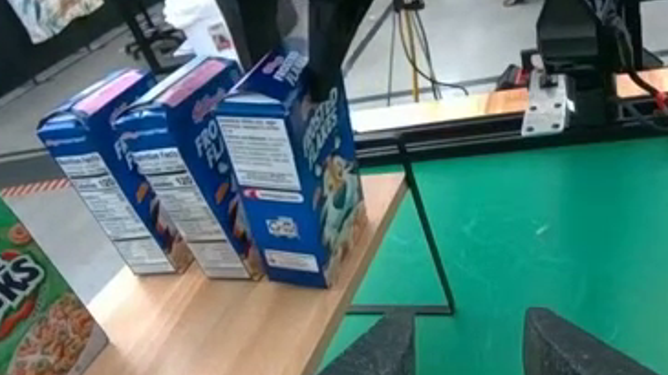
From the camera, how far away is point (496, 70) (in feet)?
9.610

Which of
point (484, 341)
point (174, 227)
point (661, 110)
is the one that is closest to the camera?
point (174, 227)

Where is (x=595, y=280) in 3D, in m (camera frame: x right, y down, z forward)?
(0.225, 0.080, 0.482)

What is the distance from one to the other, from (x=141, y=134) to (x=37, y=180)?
3571mm

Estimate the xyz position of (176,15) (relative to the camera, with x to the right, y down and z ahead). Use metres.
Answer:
(-0.930, -1.031, 3.813)

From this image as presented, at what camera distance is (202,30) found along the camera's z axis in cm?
383.2

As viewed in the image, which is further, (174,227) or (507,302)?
(507,302)

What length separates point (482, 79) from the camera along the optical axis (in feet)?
9.497

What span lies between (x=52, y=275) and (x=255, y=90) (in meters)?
0.162

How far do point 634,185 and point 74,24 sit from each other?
5.726m

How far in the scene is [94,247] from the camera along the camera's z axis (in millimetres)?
2701

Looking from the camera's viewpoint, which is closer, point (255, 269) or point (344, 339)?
point (255, 269)

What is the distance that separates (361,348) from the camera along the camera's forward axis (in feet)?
0.278

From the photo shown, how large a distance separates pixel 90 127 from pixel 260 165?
0.119 metres

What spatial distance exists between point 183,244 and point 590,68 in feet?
1.540

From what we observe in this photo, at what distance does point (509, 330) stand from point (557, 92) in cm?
39.2

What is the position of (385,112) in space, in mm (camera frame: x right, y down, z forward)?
(80, -112, 904)

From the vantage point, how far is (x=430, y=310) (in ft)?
1.705

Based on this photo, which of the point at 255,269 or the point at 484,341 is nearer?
the point at 255,269

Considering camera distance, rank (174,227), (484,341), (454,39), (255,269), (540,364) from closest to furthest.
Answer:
1. (540,364)
2. (255,269)
3. (174,227)
4. (484,341)
5. (454,39)

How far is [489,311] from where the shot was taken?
49.6 cm

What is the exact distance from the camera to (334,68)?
31.9cm

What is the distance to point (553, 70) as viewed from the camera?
2.093 ft
